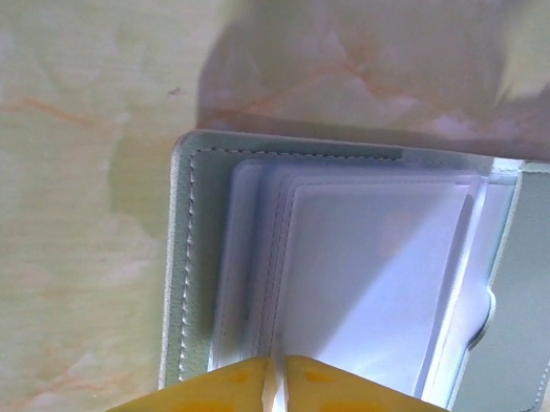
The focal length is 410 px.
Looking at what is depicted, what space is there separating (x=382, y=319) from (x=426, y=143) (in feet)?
0.159

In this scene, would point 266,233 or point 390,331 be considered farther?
point 390,331

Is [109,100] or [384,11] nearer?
[109,100]

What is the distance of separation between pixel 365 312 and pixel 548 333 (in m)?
0.105

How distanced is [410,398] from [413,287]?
0.039 m

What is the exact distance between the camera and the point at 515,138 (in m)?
0.128

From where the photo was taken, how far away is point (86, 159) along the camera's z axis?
7.6 centimetres

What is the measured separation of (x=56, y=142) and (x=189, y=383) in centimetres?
5.0

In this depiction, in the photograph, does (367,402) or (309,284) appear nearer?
(367,402)

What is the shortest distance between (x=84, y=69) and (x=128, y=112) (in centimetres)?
1.0

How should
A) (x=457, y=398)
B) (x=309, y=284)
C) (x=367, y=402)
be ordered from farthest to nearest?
1. (x=457, y=398)
2. (x=309, y=284)
3. (x=367, y=402)

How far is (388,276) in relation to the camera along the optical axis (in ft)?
0.325

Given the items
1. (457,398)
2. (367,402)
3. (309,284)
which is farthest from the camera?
(457,398)

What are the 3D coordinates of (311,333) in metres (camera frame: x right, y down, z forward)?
(0.008, 0.029, 0.094)

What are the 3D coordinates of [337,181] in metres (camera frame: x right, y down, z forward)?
(0.013, -0.005, 0.086)

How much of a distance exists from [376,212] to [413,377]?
2.23 inches

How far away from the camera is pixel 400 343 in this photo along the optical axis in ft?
0.357

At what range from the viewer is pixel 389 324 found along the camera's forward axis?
104 millimetres

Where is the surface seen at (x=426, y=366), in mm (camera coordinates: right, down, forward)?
(44, 47, 118)

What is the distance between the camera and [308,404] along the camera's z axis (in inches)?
2.66

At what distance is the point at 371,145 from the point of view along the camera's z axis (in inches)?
4.09

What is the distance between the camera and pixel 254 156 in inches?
3.48

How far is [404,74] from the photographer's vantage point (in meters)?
0.103
